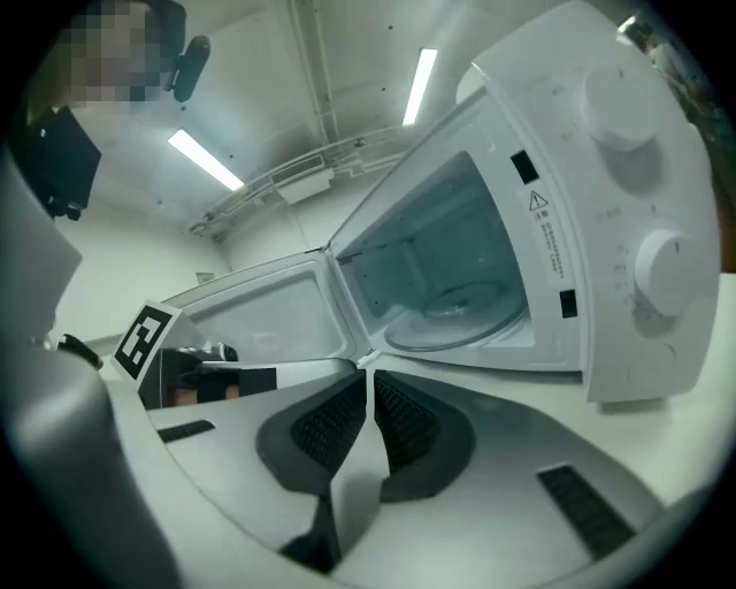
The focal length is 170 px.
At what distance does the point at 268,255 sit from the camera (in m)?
3.178

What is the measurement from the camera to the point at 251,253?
314.8 cm

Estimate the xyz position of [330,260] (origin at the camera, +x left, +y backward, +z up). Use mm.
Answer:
(80, -336, 58)

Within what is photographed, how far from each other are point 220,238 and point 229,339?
4394mm

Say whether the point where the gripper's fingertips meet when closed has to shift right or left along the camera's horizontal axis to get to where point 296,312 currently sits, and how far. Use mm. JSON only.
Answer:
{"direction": "left", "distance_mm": 126}

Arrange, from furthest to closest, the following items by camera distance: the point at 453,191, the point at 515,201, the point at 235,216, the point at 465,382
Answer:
the point at 235,216 → the point at 453,191 → the point at 465,382 → the point at 515,201

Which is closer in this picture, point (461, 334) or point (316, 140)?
point (461, 334)

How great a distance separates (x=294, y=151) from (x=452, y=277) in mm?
3280

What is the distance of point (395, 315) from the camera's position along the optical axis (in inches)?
15.64

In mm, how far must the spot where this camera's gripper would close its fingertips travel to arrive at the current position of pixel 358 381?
15

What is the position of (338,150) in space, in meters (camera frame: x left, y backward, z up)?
(0.551, -2.462, 2.398)

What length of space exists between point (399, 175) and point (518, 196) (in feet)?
0.375

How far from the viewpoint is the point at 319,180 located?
2714 millimetres

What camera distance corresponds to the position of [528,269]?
4.16 inches

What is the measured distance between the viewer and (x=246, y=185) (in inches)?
85.44

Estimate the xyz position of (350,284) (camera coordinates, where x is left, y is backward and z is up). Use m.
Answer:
(0.041, -0.344, 0.010)

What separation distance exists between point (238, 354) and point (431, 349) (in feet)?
0.933

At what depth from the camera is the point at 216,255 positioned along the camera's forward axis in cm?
286.6

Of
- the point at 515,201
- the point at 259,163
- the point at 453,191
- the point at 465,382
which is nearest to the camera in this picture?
the point at 515,201

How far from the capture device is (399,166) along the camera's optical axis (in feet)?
0.508

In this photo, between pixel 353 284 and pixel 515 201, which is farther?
pixel 353 284

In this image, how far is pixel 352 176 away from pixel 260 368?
12.019 ft

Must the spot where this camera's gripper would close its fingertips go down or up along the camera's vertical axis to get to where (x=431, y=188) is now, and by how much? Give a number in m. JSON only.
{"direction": "up", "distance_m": 0.157}

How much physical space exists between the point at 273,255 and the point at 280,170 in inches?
63.70

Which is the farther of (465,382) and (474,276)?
(474,276)

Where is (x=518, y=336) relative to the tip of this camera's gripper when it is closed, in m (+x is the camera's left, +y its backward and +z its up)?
(-0.156, -0.033, 0.005)

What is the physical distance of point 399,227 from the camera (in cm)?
37.1
